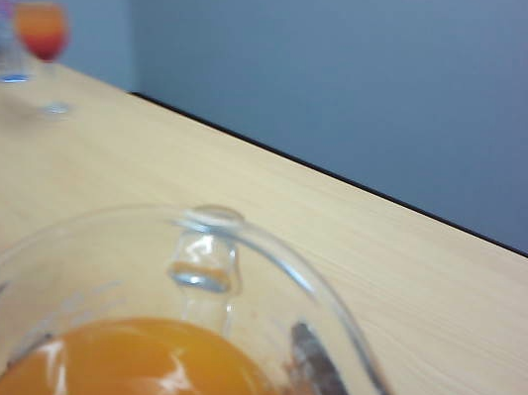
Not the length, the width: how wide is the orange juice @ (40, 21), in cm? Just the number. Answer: 7.5
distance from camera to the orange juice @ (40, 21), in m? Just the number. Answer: 0.697
